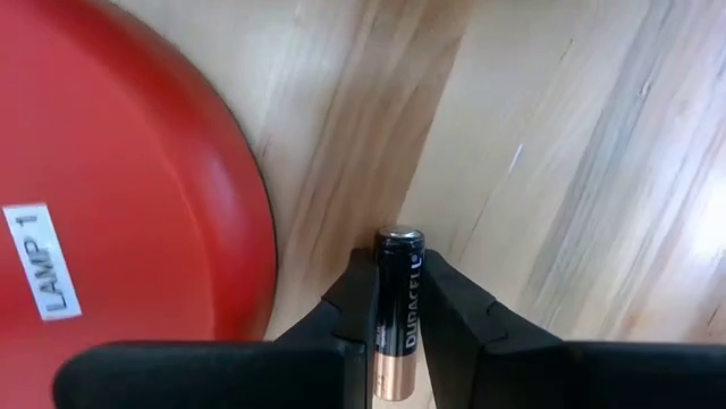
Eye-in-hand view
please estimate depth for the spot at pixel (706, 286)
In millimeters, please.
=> 105 mm
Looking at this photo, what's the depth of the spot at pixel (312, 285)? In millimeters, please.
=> 99 mm
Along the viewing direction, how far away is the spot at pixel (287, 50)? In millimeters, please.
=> 84 mm
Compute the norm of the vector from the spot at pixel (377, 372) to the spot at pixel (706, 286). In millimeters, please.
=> 98 mm
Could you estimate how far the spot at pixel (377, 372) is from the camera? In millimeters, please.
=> 99 mm
